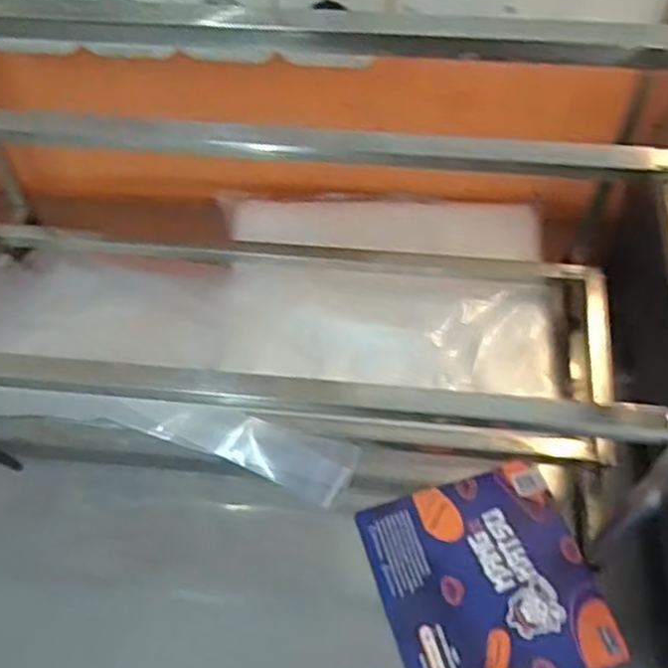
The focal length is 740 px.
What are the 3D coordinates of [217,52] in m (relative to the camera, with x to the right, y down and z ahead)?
(-0.096, -0.227, 0.628)

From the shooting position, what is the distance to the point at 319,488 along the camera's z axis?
2.000ft

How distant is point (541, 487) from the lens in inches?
23.80

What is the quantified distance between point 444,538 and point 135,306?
36.9 cm

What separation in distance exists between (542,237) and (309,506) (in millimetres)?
365

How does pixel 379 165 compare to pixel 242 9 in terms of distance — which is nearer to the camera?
pixel 242 9

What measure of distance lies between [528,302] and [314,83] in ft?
0.944

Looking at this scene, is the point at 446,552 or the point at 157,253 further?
the point at 157,253

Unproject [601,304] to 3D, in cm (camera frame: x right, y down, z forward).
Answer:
(24.2, -2.4, 68.0)

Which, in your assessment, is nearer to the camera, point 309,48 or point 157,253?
point 309,48

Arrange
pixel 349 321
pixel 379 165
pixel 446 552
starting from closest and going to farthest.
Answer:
1. pixel 446 552
2. pixel 349 321
3. pixel 379 165

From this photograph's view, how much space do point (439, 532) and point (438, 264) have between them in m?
0.262

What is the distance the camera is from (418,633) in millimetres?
550

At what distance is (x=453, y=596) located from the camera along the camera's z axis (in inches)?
22.12

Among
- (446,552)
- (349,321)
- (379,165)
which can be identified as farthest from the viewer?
(379,165)

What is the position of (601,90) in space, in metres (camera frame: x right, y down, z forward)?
(0.230, -0.206, 0.670)

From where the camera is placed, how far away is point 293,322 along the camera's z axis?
681 millimetres

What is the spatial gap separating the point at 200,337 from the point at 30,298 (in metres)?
0.176

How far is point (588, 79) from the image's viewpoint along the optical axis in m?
0.669

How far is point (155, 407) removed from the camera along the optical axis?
584 mm

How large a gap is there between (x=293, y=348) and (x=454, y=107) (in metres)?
0.274

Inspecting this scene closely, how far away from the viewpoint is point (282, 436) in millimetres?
602

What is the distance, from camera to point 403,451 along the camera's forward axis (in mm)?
610
